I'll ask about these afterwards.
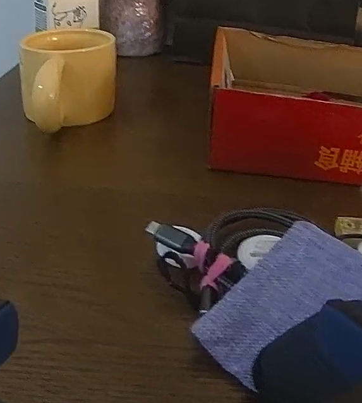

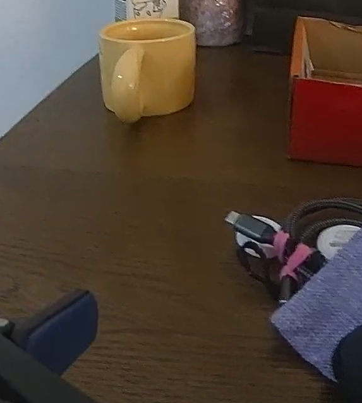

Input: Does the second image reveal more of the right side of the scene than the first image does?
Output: no
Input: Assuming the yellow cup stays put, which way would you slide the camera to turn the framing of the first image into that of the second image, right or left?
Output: left
